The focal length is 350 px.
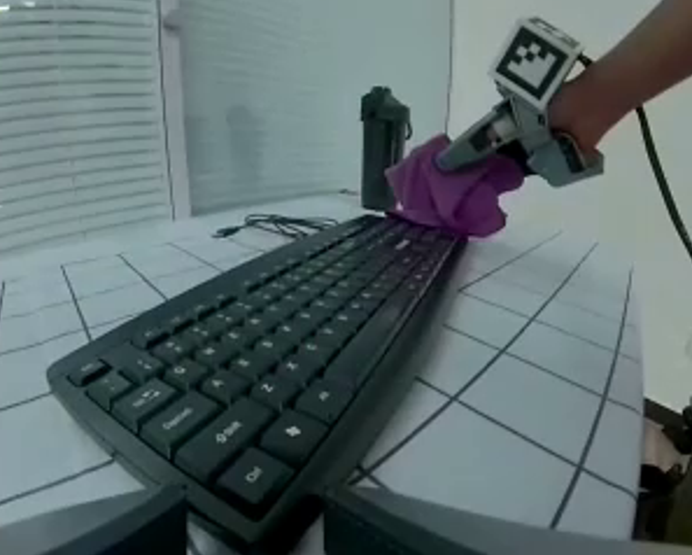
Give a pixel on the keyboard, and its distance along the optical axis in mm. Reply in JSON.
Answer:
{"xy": [278, 348], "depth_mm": 169}

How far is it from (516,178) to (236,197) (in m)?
0.494

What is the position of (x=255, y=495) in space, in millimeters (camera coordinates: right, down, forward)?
(-25, 67, 92)

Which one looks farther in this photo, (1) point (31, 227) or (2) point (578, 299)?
(1) point (31, 227)

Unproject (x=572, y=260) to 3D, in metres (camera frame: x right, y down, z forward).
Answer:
(0.305, -0.028, 0.457)

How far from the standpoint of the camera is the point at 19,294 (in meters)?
0.246

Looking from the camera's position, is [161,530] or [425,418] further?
[425,418]

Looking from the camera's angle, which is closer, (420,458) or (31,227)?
(420,458)

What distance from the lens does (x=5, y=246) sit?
1.171 ft

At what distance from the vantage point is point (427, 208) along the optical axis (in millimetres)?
466

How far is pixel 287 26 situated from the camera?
651 millimetres

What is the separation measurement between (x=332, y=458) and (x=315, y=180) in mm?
780

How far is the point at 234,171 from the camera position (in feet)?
2.146

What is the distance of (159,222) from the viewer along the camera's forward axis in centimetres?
53.3

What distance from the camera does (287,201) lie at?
0.715 m

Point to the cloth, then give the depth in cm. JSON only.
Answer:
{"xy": [450, 185], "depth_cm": 43.6}

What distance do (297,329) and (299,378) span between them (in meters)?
0.042

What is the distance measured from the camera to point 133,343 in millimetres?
155

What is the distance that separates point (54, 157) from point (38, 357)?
392 millimetres
